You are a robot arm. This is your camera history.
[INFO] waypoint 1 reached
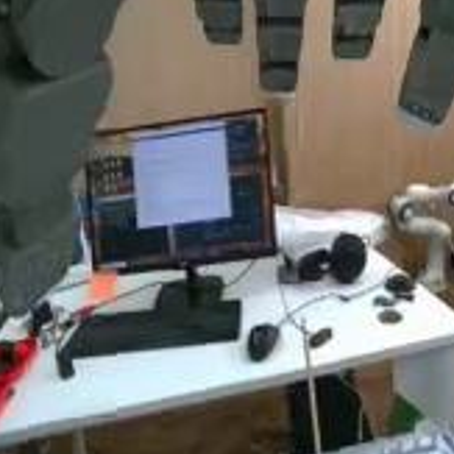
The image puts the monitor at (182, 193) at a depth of 112.3 cm.
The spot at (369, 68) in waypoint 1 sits 255.2 cm from the camera.
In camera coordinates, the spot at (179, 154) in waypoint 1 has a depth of 111.8 cm.
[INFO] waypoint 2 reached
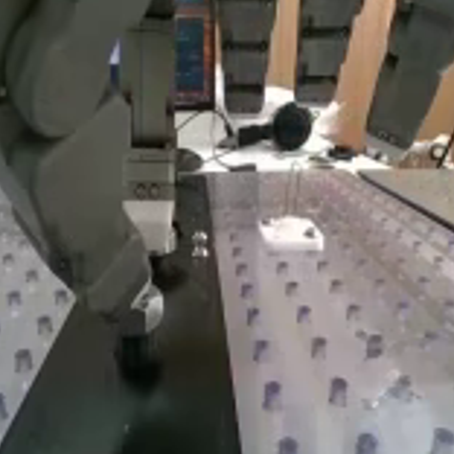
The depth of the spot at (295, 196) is 38.6 cm.
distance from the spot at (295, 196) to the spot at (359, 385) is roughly 24.9 cm
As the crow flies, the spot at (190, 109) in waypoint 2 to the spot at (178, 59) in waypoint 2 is 10.3 cm.
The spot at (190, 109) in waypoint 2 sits 108.2 cm from the camera.
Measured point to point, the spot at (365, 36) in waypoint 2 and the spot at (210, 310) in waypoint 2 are 275.1 cm apart.
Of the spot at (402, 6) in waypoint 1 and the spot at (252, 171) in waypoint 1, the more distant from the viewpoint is the spot at (402, 6) in waypoint 1.
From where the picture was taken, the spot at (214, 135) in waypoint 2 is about 122.8 cm away.
